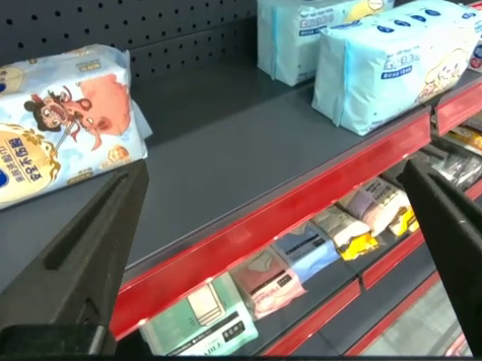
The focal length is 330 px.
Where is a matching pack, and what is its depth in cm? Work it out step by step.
Position in the image: (24, 128)
Opposite edges: (7, 65), (42, 194)
Size in the image = √((42 − 7)² + (194 − 65)²) = 134 px
True size ≈ 12.1 cm
Depth = focal length × true size ÷ size in the image = 330 × 12.1 ÷ 134 = 29.8 cm
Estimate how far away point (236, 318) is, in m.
0.621
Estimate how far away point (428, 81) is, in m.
0.392
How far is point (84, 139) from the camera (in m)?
0.315
